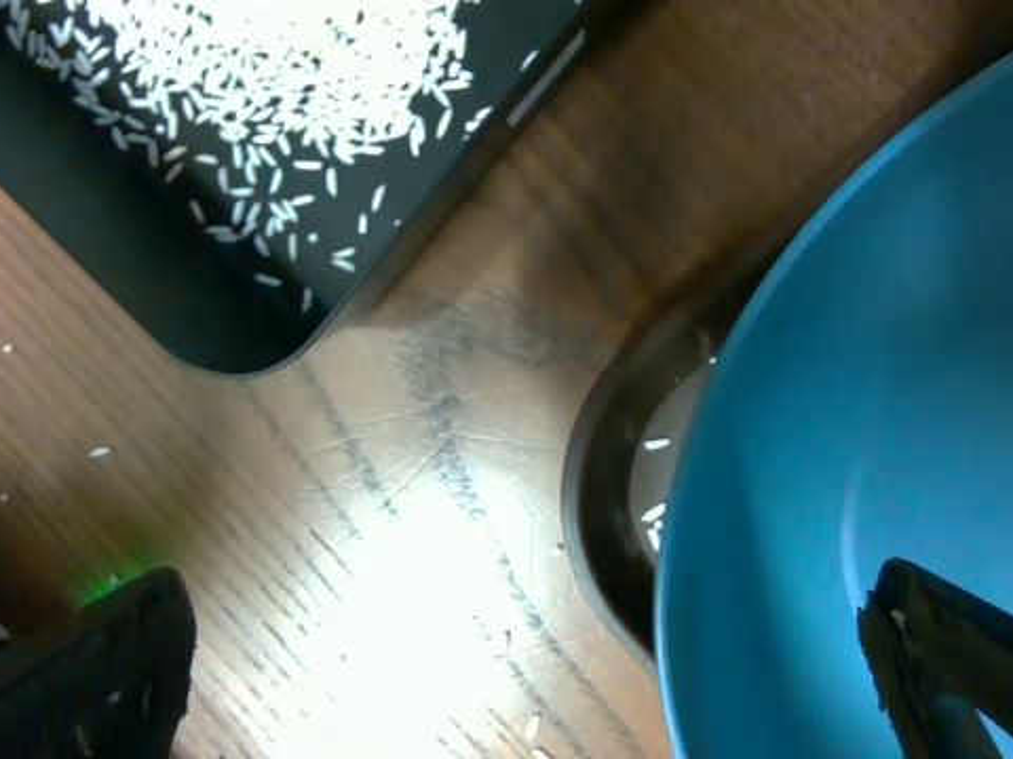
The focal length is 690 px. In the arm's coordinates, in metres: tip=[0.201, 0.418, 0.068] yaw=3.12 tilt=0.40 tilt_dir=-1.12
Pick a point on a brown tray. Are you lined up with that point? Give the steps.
Brown tray: pixel (591, 496)
Spot straight below the gripper: (571, 506)
Error right in the image ~ 0.004 m
Error up in the image ~ 0.002 m
Image right, in the arm's axes = (cos(yaw), sin(yaw)) = (cos(3.12), sin(3.12)) = (-1.000, 0.022)
Image up, in the arm's axes = (-sin(yaw), cos(yaw)) = (-0.022, -1.000)
Move = error right * image right + error up * image up = 0.004 * (-1.000, 0.022) + 0.002 * (-0.022, -1.000) = (-0.004, -0.002) m
New position = tip + move = (0.201, 0.418) + (-0.004, -0.002) = (0.197, 0.416) m
Distance to move = sqrt((-0.004)**2 + (-0.002)**2) = 0.004 m
Lined up (within 0.02 m)? 0.004 < 0.02, so yes
